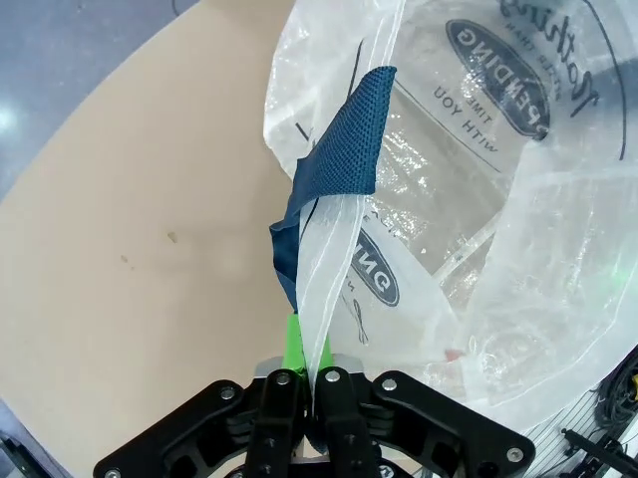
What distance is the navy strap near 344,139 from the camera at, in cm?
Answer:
Roughly 10.8 cm.
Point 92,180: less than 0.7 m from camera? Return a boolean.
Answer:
True
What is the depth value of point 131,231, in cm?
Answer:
Roughly 33.5 cm.
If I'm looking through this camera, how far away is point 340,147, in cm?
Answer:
Roughly 10.9 cm.
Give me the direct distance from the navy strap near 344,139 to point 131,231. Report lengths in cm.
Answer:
Roughly 30.9 cm.
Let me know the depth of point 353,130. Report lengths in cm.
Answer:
Roughly 10.7 cm.
